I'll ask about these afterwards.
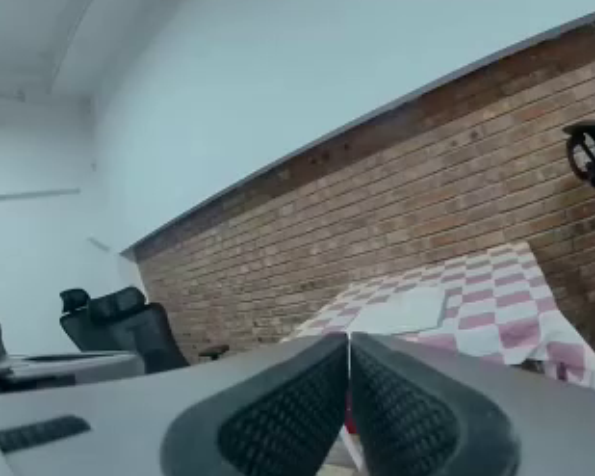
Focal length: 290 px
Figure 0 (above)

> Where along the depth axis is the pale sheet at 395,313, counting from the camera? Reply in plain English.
Looking through the camera, the pale sheet at 395,313 is about 81.2 centimetres away.
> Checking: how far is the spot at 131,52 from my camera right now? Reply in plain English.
The camera sees the spot at 131,52 at a depth of 203.0 centimetres.
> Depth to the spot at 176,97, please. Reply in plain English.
Along the camera's viewing axis, the spot at 176,97 is 173.2 centimetres out.
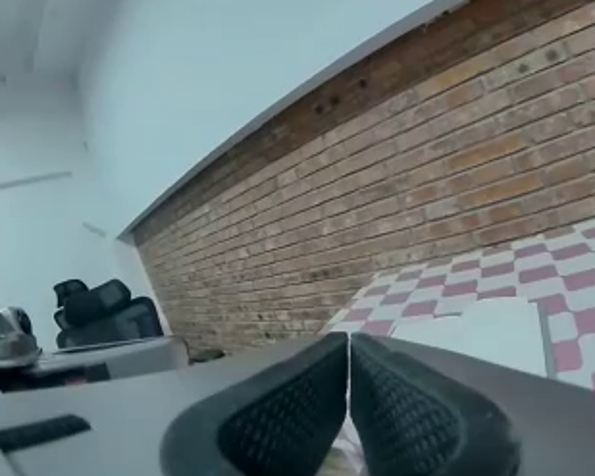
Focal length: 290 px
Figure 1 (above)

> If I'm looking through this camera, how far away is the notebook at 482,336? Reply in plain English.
The estimated depth of the notebook at 482,336 from the camera is 41.5 centimetres.
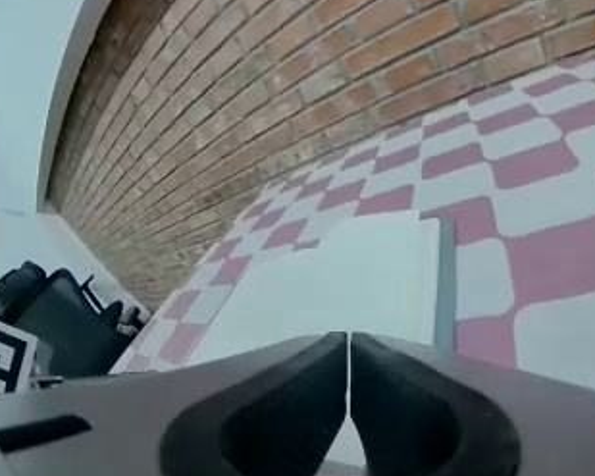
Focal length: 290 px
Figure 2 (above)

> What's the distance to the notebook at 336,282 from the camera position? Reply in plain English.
In this image, the depth of the notebook at 336,282 is roughly 27.4 centimetres.
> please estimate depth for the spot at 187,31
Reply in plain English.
From the viewpoint of this photo, the spot at 187,31 is 60.1 centimetres away.
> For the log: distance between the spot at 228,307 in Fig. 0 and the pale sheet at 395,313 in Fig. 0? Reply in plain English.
Straight-line distance, the spot at 228,307 in Fig. 0 to the pale sheet at 395,313 in Fig. 0: 144.4 centimetres.
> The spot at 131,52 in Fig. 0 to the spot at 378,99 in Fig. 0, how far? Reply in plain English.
distance from the spot at 131,52 in Fig. 0 to the spot at 378,99 in Fig. 0 is roughly 223.9 centimetres
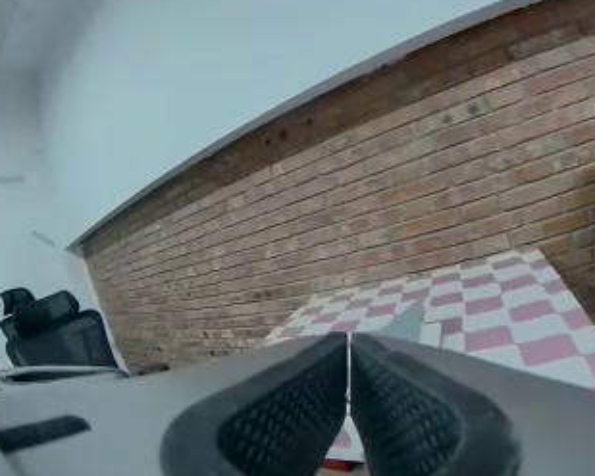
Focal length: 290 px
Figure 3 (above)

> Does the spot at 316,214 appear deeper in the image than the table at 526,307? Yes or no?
yes
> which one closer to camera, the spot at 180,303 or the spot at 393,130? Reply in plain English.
Between the spot at 393,130 and the spot at 180,303, the nearer to the camera turns out to be the spot at 393,130.
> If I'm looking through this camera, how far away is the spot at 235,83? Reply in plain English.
The range from the camera to the spot at 235,83 is 95.4 centimetres.
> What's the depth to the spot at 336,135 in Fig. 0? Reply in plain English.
From the lens, the spot at 336,135 in Fig. 0 is about 127.4 centimetres away.
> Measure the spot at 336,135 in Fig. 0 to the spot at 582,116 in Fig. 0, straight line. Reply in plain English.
The real-world distance between the spot at 336,135 in Fig. 0 and the spot at 582,116 in Fig. 0 is approximately 103.2 centimetres.
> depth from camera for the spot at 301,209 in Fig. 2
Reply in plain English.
The spot at 301,209 in Fig. 2 sits 50.9 centimetres from the camera.
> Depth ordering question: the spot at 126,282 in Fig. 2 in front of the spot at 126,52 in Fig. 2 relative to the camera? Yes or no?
no
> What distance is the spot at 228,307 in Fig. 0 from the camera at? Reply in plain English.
The estimated depth of the spot at 228,307 in Fig. 0 from the camera is 201.7 centimetres.
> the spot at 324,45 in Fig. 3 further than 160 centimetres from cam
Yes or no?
no
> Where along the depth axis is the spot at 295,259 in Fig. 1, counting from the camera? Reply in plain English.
The spot at 295,259 in Fig. 1 lies at roughly 125.6 centimetres from the camera.
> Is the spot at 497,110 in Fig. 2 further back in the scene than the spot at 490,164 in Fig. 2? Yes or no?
yes
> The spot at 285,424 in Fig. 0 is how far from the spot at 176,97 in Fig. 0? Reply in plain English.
From the spot at 176,97 in Fig. 0 to the spot at 285,424 in Fig. 0 it is 206.8 centimetres.
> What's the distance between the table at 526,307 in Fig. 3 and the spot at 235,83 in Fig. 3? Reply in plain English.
The distance separating the table at 526,307 in Fig. 3 and the spot at 235,83 in Fig. 3 is roughly 108.6 centimetres.
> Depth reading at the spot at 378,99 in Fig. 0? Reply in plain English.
Relative to the camera, the spot at 378,99 in Fig. 0 sits at a depth of 99.7 centimetres.
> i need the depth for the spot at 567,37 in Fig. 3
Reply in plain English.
Along the camera's viewing axis, the spot at 567,37 in Fig. 3 is 47.9 centimetres out.
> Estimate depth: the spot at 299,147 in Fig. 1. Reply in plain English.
The depth of the spot at 299,147 in Fig. 1 is 105.6 centimetres.
